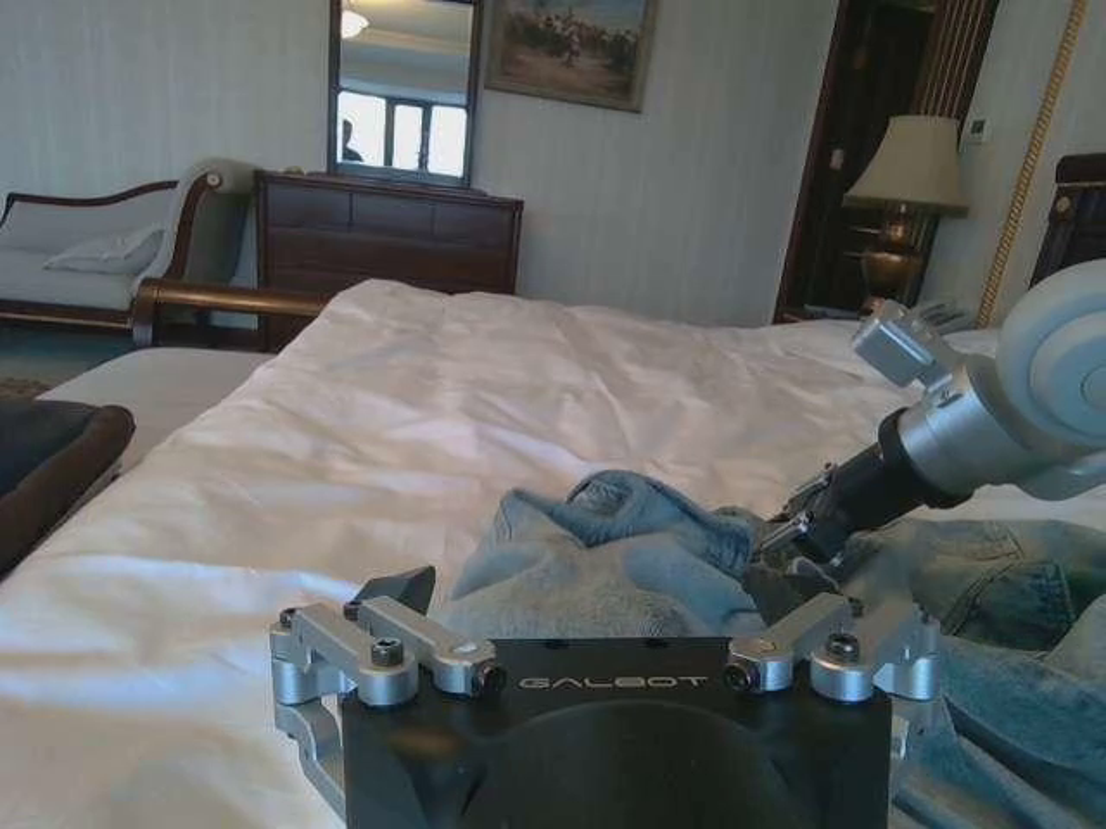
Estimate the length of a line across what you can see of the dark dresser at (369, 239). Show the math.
Real span ≈ 112.2 cm
Edge pixels: (258, 230), (517, 252)
Span in the image = √((517 − 258)² + (252 − 230)²) = 260 px
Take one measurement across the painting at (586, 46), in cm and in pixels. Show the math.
Real span ≈ 78.4 cm
Edge pixels: (492, 33), (649, 56)
Span in the image = √((649 − 492)² + (56 − 33)²) = 159 px
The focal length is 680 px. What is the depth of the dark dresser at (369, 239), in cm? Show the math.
Depth = focal length × real span / span in the image = 680 × 112.2 / 260 = 293.4 cm
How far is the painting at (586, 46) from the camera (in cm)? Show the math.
Depth = focal length × real span / span in the image = 680 × 78.4 / 159 = 335.3 cm
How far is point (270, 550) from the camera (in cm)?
41.9
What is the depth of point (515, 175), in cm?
347.2
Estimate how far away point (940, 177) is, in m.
2.347
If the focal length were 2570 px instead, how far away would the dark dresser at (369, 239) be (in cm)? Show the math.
Depth = focal length × real span / span in the image = 2570 × 112.2 / 260 = 1109.1 cm
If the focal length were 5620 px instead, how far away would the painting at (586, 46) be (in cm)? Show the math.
Depth = focal length × real span / span in the image = 5620 × 78.4 / 159 = 2771.1 cm
